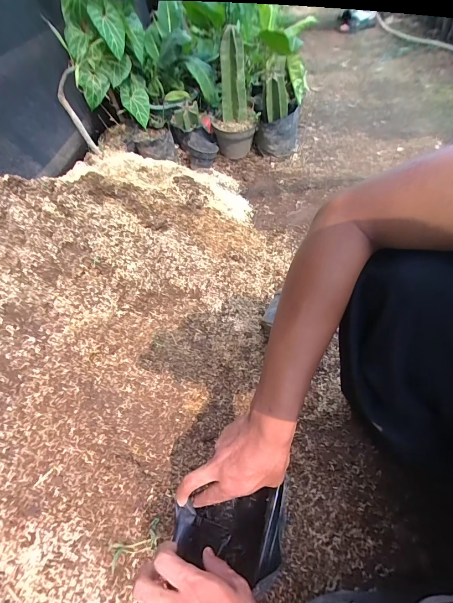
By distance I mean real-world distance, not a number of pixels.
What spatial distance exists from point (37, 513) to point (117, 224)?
0.564m

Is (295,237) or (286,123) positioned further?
(286,123)

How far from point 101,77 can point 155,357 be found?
1153 millimetres

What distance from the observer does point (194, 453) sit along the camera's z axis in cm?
58.5

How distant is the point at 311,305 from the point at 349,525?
1.416 feet

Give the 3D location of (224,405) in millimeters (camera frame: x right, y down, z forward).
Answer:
(-4, 220, 652)

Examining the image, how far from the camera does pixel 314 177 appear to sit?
1247 mm

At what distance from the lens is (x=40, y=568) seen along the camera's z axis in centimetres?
45.2

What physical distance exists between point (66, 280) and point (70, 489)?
1.288ft

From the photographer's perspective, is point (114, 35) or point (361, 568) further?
point (114, 35)

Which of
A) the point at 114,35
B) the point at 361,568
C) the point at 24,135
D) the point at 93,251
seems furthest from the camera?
the point at 114,35

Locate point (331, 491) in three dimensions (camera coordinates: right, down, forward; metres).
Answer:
(0.185, 0.335, 0.540)

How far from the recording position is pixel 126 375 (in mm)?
617

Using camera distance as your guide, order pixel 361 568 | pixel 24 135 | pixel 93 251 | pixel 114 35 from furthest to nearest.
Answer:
1. pixel 114 35
2. pixel 24 135
3. pixel 93 251
4. pixel 361 568

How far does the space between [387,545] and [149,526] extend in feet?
1.237

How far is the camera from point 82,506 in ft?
1.588

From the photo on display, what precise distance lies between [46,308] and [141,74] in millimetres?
1233

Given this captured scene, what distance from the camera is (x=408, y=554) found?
0.476 m

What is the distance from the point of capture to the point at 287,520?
20.09 inches

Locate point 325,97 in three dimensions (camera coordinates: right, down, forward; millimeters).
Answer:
(650, -1345, 2020)

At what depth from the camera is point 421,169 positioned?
0.798 ft

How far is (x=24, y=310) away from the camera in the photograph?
1.891 ft

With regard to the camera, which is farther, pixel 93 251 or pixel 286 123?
pixel 286 123
